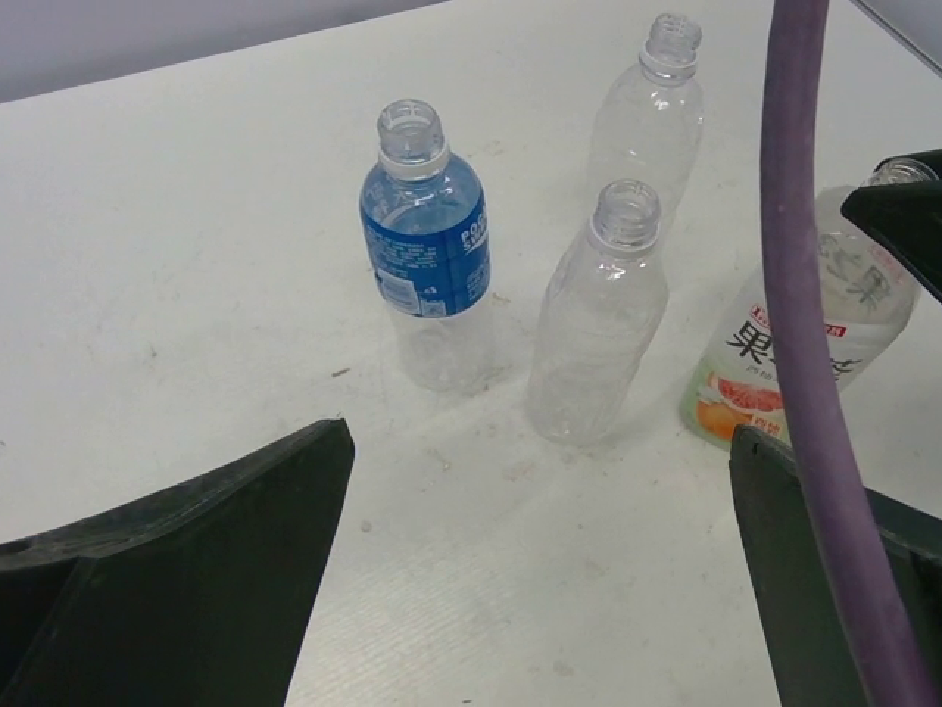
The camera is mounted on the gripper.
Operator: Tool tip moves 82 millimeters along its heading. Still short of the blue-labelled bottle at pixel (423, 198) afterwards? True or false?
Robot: true
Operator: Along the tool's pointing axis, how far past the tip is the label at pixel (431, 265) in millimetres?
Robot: 153
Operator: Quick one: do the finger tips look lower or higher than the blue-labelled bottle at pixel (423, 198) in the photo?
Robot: lower
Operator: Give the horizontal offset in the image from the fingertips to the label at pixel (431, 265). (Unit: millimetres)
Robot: left: 60
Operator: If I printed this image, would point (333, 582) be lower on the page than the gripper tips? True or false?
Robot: true
